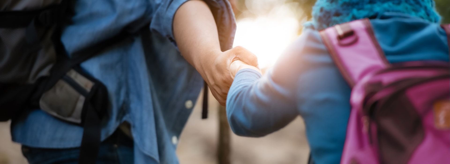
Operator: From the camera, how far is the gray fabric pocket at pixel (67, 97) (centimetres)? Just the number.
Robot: 96.9
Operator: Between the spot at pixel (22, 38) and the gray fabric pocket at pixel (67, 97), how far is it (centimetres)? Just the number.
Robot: 14.9
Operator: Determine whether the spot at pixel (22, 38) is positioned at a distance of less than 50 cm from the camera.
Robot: no
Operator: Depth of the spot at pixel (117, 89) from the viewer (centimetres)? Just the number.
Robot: 101.9
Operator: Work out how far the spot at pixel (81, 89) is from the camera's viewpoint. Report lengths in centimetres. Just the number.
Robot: 97.1
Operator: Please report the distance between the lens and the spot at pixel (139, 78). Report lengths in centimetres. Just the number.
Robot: 102.1
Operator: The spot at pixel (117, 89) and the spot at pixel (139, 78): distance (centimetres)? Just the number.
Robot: 5.4
